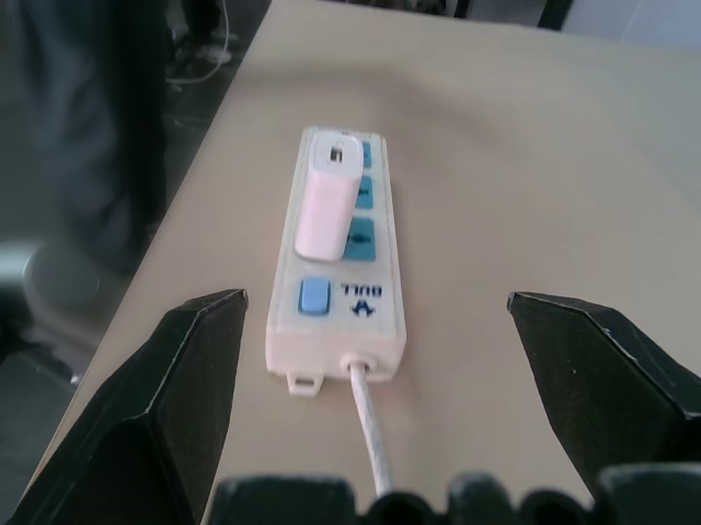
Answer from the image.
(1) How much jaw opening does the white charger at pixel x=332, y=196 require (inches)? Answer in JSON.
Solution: {"answer_in": 0.8}
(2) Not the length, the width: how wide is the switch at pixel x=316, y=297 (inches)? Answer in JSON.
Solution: {"answer_in": 0.5}
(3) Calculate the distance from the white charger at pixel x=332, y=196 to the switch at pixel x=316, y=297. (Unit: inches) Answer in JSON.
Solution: {"answer_in": 1.7}
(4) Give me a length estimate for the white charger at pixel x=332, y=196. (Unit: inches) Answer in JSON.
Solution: {"answer_in": 2.3}
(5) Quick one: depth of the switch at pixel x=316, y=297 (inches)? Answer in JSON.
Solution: {"answer_in": 7.1}
